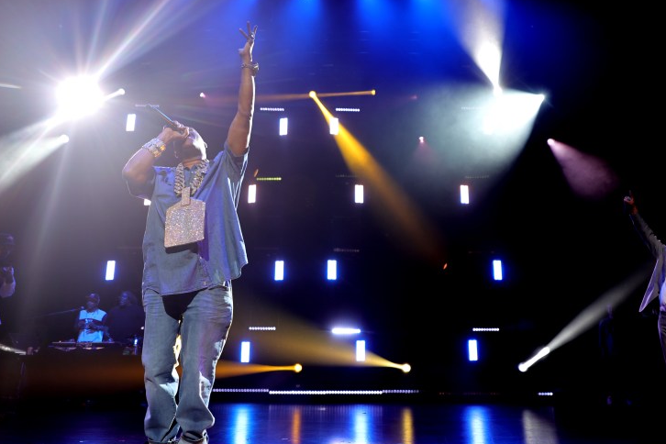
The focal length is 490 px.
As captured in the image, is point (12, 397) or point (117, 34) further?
point (117, 34)

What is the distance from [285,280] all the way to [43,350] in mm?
3578

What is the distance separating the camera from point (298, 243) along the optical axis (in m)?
8.50

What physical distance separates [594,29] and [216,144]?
627 cm

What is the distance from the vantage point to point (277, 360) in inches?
316

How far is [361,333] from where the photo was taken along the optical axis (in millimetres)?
8018

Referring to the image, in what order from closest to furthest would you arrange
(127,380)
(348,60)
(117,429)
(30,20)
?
(117,429) < (127,380) < (30,20) < (348,60)

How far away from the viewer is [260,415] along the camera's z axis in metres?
5.32

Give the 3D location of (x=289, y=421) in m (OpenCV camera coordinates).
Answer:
(-0.41, 1.88, 4.69)

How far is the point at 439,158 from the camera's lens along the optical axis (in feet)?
28.8

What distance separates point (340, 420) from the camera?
4765 mm

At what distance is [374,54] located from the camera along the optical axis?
28.0 feet

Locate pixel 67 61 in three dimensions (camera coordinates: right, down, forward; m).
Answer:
(-4.24, -2.58, 8.09)

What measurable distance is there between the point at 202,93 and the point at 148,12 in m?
1.57

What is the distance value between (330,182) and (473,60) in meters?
3.23

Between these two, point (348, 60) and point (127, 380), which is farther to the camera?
point (348, 60)

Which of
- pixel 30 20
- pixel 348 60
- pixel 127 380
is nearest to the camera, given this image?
pixel 127 380

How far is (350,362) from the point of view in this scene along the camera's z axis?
795 cm

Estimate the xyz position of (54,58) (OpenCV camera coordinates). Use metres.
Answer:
(-4.36, -2.57, 7.96)

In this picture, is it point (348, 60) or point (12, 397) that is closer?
point (12, 397)

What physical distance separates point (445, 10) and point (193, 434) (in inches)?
295

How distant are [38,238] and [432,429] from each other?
7715mm

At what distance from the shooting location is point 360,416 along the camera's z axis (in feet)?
16.8
